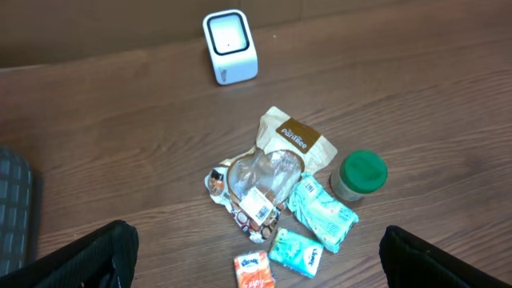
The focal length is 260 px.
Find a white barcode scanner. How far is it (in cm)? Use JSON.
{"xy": [232, 49], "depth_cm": 51.0}
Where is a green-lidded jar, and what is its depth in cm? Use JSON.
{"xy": [360, 176], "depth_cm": 39.1}
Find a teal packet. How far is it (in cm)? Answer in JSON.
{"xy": [321, 212], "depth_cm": 42.7}
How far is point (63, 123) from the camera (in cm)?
51.8
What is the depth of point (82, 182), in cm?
47.0
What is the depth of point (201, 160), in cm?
48.8
